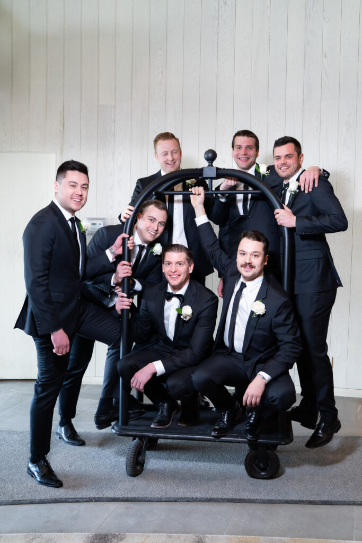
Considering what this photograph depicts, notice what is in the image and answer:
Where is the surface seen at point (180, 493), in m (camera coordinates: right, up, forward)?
(0.00, -1.15, 2.81)

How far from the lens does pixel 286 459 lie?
10.8ft

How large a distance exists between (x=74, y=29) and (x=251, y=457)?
154 inches

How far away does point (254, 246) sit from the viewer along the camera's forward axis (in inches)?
118

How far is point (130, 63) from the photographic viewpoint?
4848 millimetres

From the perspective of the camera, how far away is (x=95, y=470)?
10.2ft

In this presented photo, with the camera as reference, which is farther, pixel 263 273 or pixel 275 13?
pixel 275 13

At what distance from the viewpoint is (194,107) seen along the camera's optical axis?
4824 millimetres

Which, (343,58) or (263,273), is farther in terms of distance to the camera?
(343,58)

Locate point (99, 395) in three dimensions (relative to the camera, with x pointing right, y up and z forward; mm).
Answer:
(-699, -1060, 4664)

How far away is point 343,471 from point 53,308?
188cm

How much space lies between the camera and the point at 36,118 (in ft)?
16.2

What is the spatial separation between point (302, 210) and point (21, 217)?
283 centimetres

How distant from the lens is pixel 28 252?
287 centimetres

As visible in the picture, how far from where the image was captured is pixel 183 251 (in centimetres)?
316

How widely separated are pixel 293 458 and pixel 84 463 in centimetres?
125

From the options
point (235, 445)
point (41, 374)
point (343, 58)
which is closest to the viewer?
point (41, 374)

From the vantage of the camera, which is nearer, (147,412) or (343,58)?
(147,412)

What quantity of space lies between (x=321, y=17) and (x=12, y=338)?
3.97 meters

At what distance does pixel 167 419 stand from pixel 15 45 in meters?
3.70

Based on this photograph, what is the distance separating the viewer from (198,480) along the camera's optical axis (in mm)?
2979

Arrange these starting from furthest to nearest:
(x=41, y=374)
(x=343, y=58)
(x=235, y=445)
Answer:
1. (x=343, y=58)
2. (x=235, y=445)
3. (x=41, y=374)

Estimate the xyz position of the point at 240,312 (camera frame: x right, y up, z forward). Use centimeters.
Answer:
(34, -23, 306)
